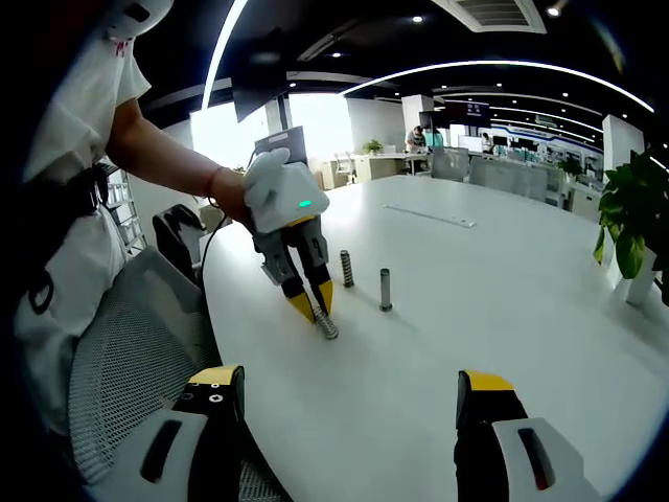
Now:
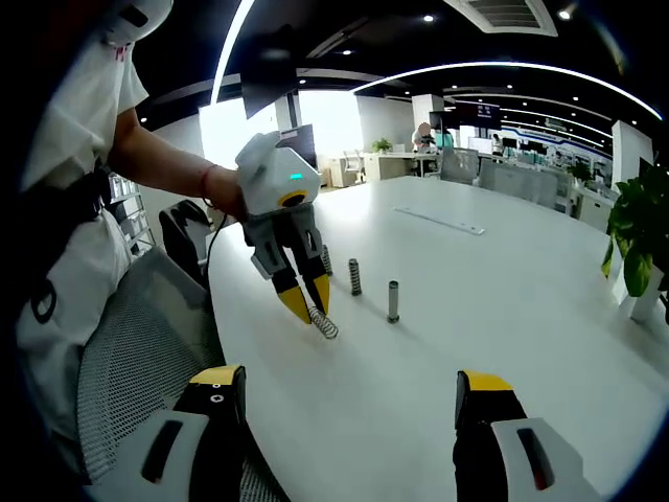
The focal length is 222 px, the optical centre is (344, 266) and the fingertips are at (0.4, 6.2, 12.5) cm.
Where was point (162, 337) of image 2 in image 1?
[156, 335]
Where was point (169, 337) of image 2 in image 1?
[164, 335]
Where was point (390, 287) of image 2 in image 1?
[381, 274]
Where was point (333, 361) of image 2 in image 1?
[334, 358]
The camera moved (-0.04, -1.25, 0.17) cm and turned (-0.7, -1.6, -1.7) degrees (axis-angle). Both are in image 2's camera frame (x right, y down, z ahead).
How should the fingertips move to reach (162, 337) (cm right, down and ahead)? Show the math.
In image 1: (156, 335)
Lens distortion: too large to triangulate
Estimated depth: about 21.0 cm
Right of the camera: about -24.2 cm
Down from the camera: about 9.5 cm
Offset = (right, down, depth) - fingertips = (-24.2, 9.5, 21.0) - (0.4, 6.2, 12.5) = (-24.6, 3.3, 8.5) cm
Would closing now pinch that exact spot? no
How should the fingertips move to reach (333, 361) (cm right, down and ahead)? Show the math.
In image 1: (334, 358)
Lens distortion: too large to triangulate
Estimated depth: about 23.6 cm
Right of the camera: about -1.2 cm
Down from the camera: about 10.8 cm
Offset = (right, down, depth) - fingertips = (-1.2, 10.8, 23.6) - (0.4, 6.2, 12.5) = (-1.6, 4.6, 11.1) cm
Would closing now pinch that exact spot? no
